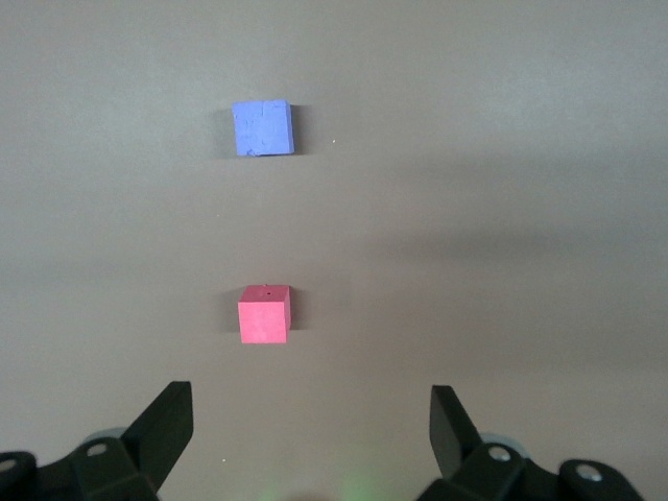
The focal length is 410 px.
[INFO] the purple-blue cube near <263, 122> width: 2.5 in.
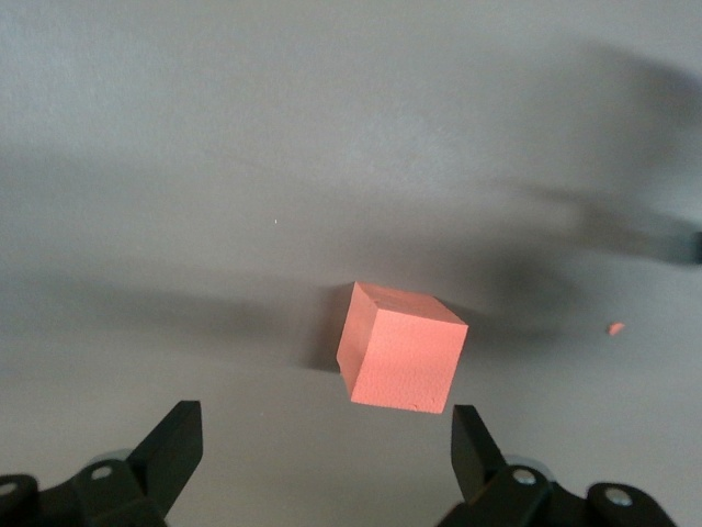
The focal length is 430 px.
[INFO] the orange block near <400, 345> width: 3.1 in.
